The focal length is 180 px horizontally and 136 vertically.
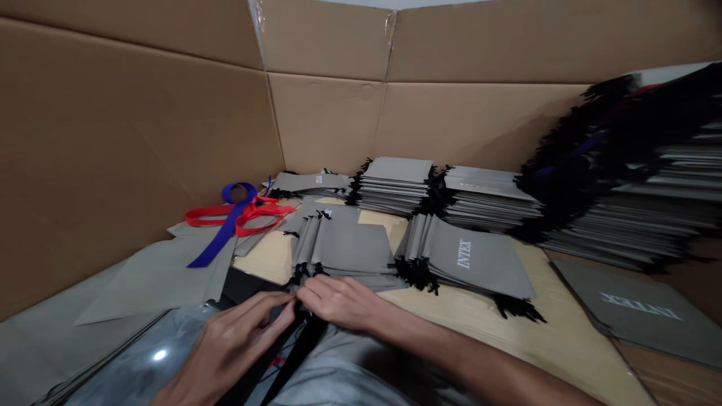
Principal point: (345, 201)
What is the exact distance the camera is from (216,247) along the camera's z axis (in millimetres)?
373

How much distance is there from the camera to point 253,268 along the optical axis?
0.35 metres

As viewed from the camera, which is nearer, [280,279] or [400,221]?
[280,279]

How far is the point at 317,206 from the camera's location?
561 millimetres

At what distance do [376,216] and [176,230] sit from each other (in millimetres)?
494

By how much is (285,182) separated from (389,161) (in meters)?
0.37

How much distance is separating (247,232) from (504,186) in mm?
672

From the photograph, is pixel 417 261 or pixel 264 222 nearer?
pixel 417 261

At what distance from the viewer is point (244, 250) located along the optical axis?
1.255 feet

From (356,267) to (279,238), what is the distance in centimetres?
20.3

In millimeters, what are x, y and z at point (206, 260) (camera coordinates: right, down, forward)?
(-268, 152, 343)

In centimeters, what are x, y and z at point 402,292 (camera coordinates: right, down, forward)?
(10.4, 22.0, 32.2)

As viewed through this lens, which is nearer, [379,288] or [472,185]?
[379,288]

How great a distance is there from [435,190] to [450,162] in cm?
28.4

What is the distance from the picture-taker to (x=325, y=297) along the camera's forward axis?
24.2 centimetres

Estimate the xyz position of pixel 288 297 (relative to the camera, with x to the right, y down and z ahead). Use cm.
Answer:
(-7.8, 17.7, 24.3)

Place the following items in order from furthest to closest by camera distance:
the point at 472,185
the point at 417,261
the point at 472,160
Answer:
the point at 472,160 > the point at 472,185 > the point at 417,261

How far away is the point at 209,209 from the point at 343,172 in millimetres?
496

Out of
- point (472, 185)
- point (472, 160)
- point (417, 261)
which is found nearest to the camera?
point (417, 261)

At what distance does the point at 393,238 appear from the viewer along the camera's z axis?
446mm

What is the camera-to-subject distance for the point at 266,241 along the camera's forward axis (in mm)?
413

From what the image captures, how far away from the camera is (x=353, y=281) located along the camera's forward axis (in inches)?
10.69

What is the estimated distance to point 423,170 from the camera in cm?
52.7
